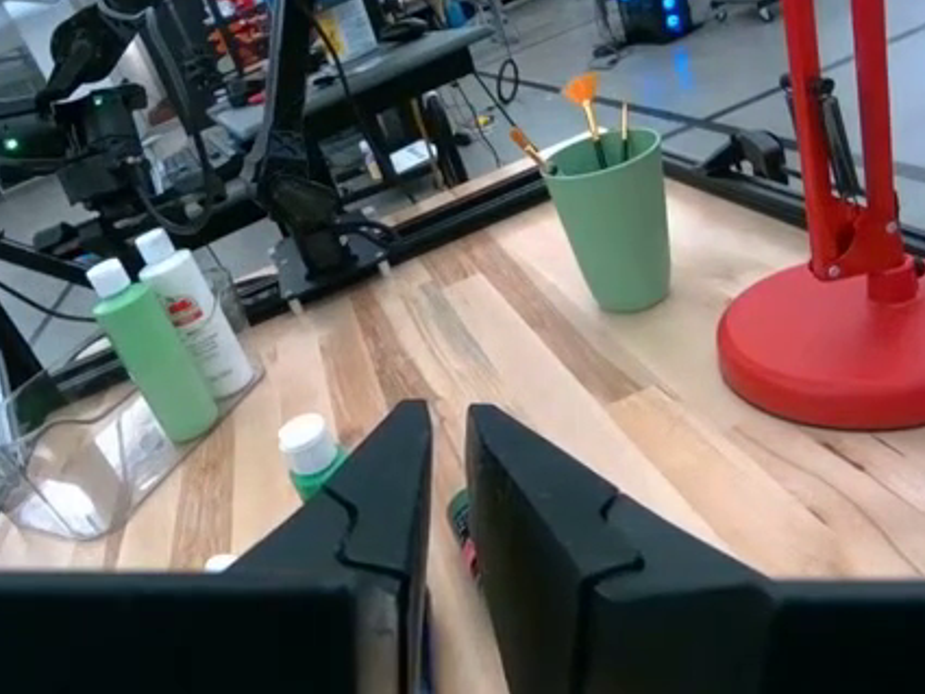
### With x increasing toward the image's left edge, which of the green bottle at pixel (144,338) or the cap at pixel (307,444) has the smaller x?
the cap

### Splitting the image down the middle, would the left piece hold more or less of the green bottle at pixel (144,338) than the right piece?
more

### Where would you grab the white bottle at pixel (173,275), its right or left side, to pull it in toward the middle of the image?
right

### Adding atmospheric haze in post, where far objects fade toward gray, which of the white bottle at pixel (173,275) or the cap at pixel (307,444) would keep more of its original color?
the cap

